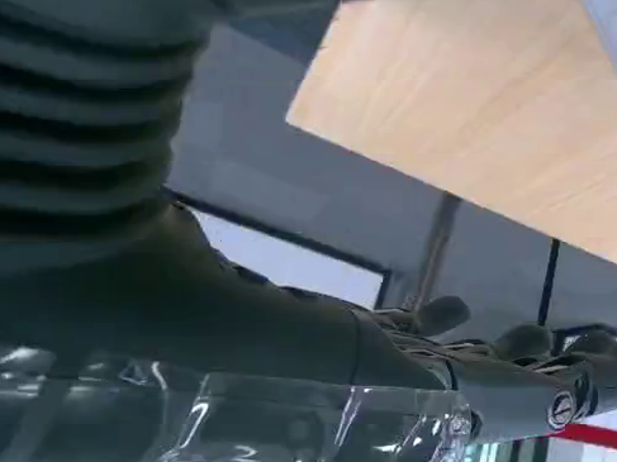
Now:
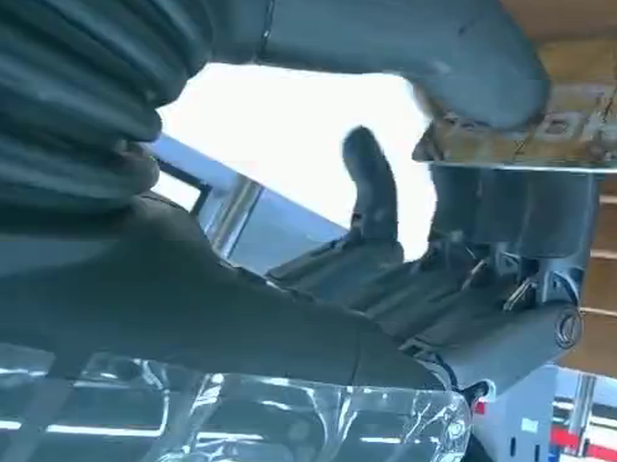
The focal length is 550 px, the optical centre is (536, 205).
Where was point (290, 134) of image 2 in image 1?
[541, 126]
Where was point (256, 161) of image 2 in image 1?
[491, 180]
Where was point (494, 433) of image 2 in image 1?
out of view
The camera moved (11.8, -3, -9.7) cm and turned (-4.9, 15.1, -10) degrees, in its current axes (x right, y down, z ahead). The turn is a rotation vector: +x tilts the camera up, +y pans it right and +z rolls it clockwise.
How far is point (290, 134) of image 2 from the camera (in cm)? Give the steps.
Match in image 1: (541, 126)
Lens distortion: small
Without the rotation = (541, 126) rotated by (4.9, -15.1, 10) degrees = (411, 63)
Disparity in x = 411 − 290 = 121 px
Pixels from centre = 411 − 536 = -125 px
Depth = (focal length × move right − pixels from centre × move ahead) ÷ disparity = (550 × 11.8 − (-125) × (-9.7)) ÷ 121 = (6490 − 1212.5) ÷ 121 = 5277.5 ÷ 121 = 43.6 cm
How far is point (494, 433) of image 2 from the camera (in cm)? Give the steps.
Match in image 1: out of view, so can't triangulate
Estimated depth ≈ 141.8 cm
